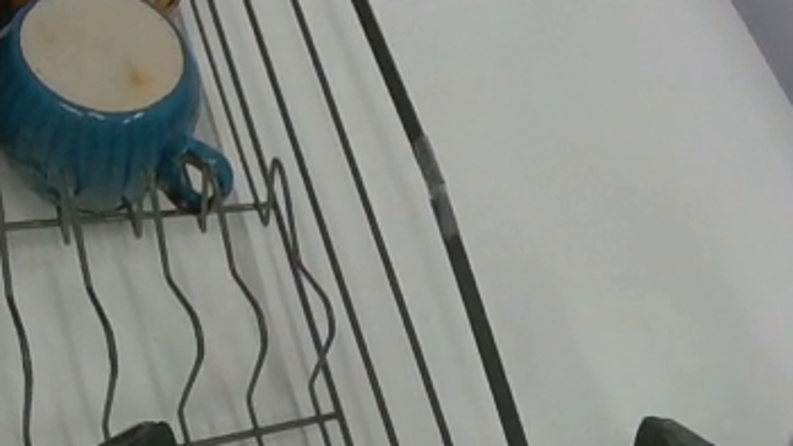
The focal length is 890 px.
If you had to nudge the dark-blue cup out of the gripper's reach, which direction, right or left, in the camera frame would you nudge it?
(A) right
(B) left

B

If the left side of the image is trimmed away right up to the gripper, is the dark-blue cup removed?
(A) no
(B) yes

B

